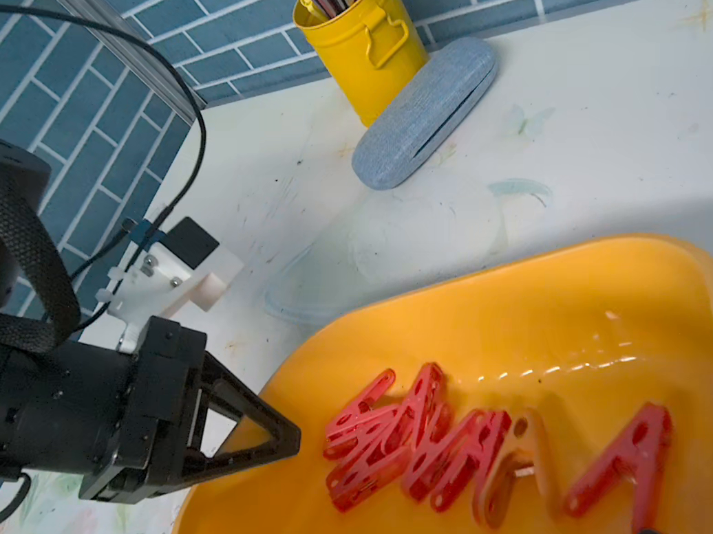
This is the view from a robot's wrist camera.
**Question:** How long is the grey-blue case from one end to the other?
**Answer:** ~6.3 inches

**Question:** Looking at the grey-blue case, how wide is it?
**Answer:** ~2.4 inches

**Question:** Checking: how far is the grey-blue case from my camera right now?
**Answer:** ~16.0 inches

**Question:** Range to the yellow pen cup?
**Answer:** ~15.9 inches

